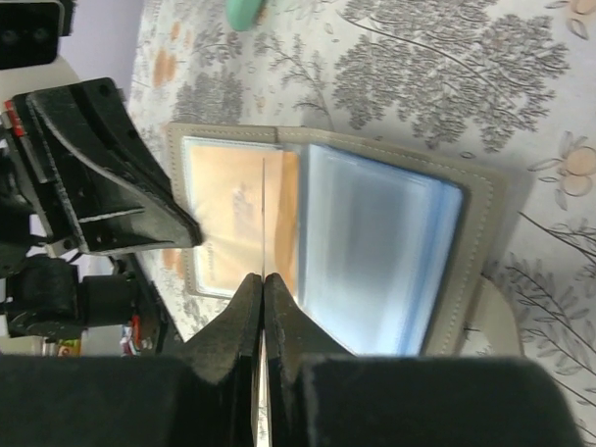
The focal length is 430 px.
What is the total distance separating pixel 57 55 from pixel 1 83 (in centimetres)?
3.9

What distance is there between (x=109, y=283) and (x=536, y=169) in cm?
46.1

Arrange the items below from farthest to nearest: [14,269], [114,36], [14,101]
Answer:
[114,36] > [14,269] > [14,101]

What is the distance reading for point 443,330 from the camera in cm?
17.7

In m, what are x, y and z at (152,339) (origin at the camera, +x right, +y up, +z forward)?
(-0.161, -0.128, 0.455)

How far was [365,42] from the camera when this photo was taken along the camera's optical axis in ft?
0.744

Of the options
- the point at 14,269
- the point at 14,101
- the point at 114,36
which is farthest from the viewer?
the point at 114,36

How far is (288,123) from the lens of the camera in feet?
0.916

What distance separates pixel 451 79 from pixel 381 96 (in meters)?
0.039

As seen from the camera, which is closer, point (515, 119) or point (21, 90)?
point (515, 119)

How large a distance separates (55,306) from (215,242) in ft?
0.977

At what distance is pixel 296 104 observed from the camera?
0.897ft

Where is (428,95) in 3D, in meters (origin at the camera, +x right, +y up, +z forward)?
(0.058, 0.057, 0.195)

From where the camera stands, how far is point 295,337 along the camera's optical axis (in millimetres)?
87

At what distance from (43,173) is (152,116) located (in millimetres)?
300

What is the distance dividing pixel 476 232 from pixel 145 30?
528 millimetres

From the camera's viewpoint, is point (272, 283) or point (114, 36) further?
point (114, 36)

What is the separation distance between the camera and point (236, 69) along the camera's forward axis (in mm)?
340

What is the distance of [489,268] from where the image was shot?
0.558 feet

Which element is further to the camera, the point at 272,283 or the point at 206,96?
the point at 206,96

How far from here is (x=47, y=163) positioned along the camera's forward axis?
9.18 inches

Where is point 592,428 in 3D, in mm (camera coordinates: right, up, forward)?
(94, -66, 141)

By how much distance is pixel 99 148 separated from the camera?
0.232 m
